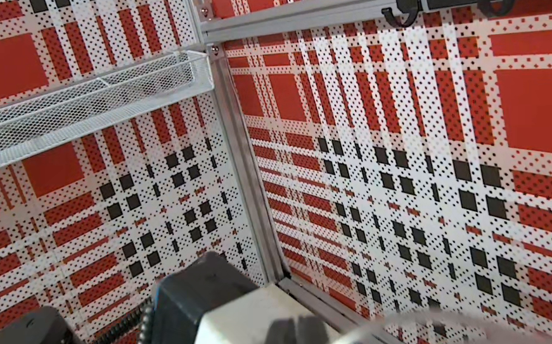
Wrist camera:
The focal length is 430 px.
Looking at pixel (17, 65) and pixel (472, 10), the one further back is pixel (17, 65).
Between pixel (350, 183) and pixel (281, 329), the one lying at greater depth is pixel (350, 183).
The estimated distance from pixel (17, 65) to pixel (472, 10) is 59 cm.
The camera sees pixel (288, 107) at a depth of 64 cm.
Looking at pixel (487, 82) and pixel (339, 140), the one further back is pixel (339, 140).
